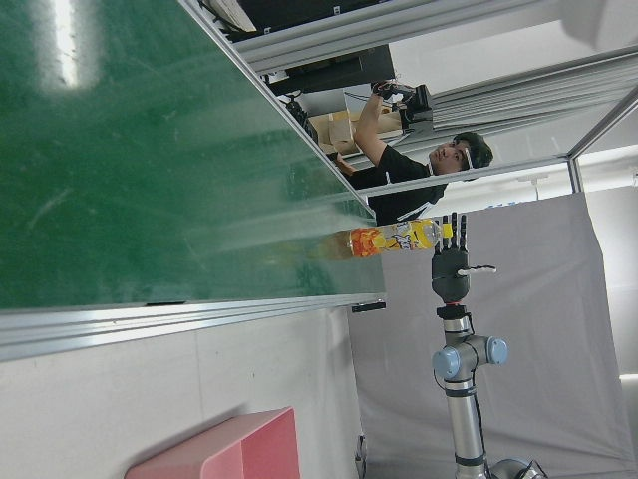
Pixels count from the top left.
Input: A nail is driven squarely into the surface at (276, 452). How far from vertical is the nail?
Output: 90°
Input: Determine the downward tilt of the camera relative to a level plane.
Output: 13°
